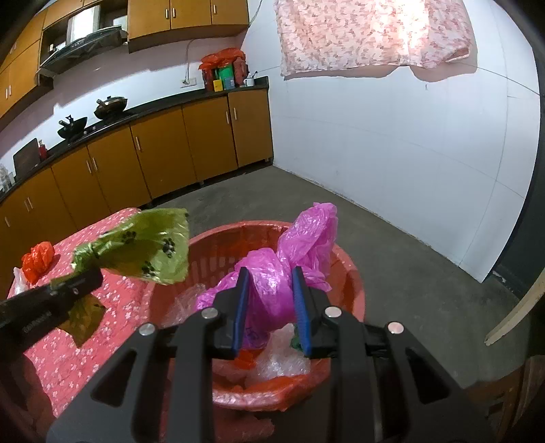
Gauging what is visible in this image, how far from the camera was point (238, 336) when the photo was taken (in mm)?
67

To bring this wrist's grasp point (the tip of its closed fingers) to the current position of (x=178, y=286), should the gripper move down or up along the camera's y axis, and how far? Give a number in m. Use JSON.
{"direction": "down", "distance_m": 0.062}

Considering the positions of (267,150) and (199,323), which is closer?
(199,323)

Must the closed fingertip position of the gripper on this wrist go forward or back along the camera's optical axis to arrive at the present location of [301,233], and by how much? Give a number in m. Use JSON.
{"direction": "forward", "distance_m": 0.026}

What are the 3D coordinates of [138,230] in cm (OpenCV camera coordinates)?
(-11.7, 0.7, 15.7)

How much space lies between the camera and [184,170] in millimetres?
1551

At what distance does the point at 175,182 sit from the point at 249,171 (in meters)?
0.698

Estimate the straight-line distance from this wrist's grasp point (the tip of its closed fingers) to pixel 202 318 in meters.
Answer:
0.065

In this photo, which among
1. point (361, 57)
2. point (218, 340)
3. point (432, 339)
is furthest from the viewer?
point (361, 57)

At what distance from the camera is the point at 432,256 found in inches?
32.99

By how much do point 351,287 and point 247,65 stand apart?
2.204 m

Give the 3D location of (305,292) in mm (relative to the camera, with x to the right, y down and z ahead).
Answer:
(15, 32, 91)

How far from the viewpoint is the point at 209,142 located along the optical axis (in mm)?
1554

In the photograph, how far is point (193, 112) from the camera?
136.6 centimetres

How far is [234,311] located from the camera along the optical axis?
0.078 meters

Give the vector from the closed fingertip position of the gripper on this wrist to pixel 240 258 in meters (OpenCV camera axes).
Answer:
(-0.058, 0.028, 0.246)

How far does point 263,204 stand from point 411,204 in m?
0.926

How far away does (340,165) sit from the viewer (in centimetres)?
128.1

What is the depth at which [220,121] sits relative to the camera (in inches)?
59.56

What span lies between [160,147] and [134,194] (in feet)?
1.400

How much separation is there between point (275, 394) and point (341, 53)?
1336 mm

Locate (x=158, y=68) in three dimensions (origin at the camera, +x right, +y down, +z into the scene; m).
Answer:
(-1.105, -1.496, 1.390)

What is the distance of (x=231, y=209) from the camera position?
54.70 inches

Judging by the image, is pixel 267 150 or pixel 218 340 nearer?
pixel 218 340

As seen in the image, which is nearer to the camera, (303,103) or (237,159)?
(303,103)

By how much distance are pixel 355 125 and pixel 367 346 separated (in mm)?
1236

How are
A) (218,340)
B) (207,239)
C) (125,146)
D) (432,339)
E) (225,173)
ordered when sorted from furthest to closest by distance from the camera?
(225,173), (125,146), (432,339), (207,239), (218,340)
